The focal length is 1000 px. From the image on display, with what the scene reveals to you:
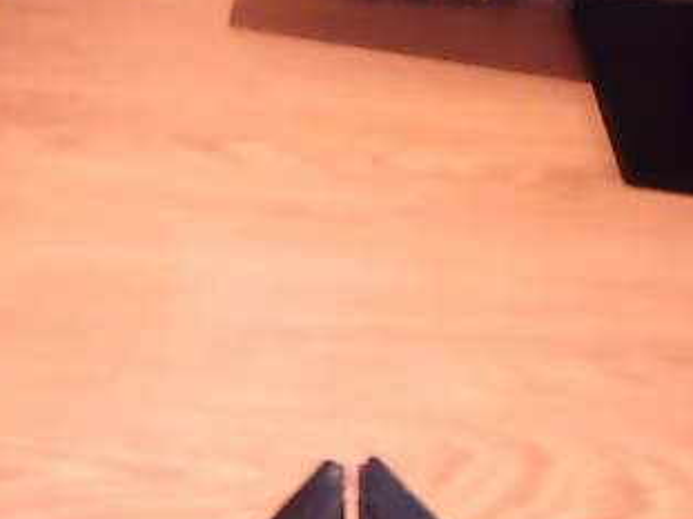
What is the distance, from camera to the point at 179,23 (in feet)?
1.570

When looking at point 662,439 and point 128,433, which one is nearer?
point 128,433

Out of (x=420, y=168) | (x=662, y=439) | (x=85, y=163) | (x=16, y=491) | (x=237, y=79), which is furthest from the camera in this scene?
(x=237, y=79)

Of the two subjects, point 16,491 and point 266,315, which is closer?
point 16,491

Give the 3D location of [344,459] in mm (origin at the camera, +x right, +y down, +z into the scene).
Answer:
(-1, 59, 296)

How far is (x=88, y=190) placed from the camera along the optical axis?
373 millimetres

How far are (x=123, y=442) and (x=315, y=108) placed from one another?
20.1 centimetres

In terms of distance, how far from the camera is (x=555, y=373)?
0.339 m

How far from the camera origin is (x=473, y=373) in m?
0.333

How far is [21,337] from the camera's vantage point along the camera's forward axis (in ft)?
1.024

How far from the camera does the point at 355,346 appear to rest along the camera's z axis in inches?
13.14

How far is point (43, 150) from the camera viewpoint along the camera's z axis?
0.388 m

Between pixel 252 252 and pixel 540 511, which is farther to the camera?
pixel 252 252

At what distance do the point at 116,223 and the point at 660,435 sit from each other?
0.655 feet

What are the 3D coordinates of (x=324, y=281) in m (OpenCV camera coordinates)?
(-0.008, 0.008, 0.355)

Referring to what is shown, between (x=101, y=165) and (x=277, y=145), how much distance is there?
72 millimetres

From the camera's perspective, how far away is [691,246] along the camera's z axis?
408 millimetres

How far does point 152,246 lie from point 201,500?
4.30 inches

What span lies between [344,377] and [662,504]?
0.339 ft

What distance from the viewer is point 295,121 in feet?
1.415

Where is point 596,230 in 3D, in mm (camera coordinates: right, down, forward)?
(100, -12, 406)

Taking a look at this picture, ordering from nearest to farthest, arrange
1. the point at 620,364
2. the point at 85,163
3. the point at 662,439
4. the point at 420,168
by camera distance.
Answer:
1. the point at 662,439
2. the point at 620,364
3. the point at 85,163
4. the point at 420,168

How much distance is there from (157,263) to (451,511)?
5.24 inches
